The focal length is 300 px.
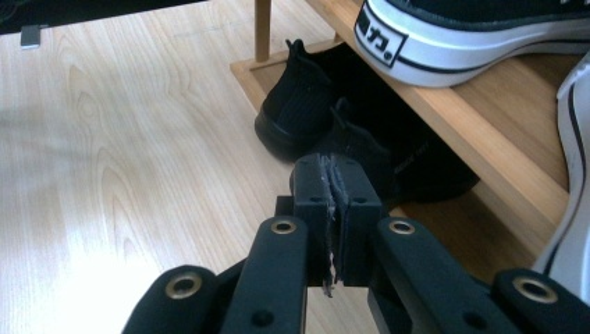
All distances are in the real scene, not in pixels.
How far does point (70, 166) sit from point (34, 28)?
261mm

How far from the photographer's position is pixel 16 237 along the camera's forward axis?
0.272 m

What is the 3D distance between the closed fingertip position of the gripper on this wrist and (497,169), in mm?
83

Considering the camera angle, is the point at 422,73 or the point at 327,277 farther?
the point at 422,73

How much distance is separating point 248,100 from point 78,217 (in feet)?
0.751

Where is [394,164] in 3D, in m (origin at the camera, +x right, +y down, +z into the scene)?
(0.087, -0.002, 0.260)

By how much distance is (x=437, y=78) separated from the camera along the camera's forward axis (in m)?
0.146

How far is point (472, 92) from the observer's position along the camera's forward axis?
16.1 cm

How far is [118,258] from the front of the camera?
272mm

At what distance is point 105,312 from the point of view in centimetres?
24.8

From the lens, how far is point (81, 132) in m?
0.341

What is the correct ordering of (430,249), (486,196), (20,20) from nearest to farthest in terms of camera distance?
1. (430,249)
2. (486,196)
3. (20,20)

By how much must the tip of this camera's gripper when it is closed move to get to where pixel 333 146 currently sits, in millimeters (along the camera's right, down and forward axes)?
(23, -25, 133)

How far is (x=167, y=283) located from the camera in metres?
0.058

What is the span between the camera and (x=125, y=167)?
1.061 ft

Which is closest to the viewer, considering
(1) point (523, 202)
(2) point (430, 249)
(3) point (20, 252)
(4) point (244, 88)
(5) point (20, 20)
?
(2) point (430, 249)

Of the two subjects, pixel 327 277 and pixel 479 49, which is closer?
pixel 327 277

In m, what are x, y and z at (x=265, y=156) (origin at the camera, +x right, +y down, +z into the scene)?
(-0.033, -0.013, 0.354)

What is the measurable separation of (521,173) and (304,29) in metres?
0.443

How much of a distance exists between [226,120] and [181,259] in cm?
17.5

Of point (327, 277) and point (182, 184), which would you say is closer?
point (327, 277)

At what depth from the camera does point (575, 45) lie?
7.13 inches

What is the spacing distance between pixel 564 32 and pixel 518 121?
58mm

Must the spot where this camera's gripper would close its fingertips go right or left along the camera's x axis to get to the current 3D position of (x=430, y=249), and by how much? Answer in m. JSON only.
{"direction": "right", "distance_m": 0.021}

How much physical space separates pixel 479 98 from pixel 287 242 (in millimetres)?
145

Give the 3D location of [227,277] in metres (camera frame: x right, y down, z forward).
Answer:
(-0.014, 0.024, 0.065)

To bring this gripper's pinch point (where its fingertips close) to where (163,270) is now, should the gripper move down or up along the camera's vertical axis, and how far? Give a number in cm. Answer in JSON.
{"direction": "down", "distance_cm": 8.5}
